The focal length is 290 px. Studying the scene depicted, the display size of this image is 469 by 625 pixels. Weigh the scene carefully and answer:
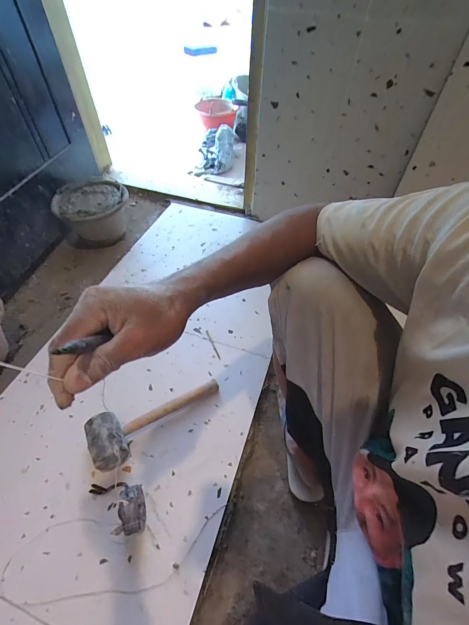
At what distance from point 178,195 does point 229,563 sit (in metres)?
1.33

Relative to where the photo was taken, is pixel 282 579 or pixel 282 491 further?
pixel 282 491

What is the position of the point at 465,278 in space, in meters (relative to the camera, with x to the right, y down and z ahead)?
(0.172, -0.025, 0.215)

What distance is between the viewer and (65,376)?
0.21 m

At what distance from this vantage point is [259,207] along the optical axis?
3.749ft

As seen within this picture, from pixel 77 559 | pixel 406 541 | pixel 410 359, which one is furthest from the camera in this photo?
pixel 77 559

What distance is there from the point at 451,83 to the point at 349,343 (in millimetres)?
713

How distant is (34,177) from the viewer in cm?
96.2

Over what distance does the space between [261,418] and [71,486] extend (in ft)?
1.42

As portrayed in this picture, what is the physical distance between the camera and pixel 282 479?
0.63 m

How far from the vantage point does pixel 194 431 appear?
67.1 centimetres

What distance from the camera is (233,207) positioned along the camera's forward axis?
4.168 feet

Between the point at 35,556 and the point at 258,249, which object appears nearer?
the point at 258,249

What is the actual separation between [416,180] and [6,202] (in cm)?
120.1

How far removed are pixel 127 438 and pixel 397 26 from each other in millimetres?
1022

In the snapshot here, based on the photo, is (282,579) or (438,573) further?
(282,579)

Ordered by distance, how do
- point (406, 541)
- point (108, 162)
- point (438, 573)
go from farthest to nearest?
point (108, 162) → point (406, 541) → point (438, 573)

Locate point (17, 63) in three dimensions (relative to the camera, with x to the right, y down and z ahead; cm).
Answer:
(-65.0, -74.6, 86.9)

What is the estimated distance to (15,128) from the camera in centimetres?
89.5

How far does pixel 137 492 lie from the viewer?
21.24 inches

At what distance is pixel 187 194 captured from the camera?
1.40 meters

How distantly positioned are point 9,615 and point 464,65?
4.401ft

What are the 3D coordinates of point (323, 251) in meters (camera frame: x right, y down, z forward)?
(0.110, -0.074, 0.355)
